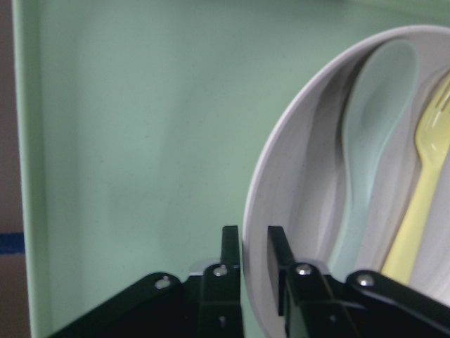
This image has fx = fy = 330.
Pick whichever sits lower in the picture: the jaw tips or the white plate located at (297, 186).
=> the jaw tips
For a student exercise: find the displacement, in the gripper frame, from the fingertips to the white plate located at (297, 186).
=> 22 mm right; 27 mm up; 13 mm forward
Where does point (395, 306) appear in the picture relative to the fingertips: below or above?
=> below
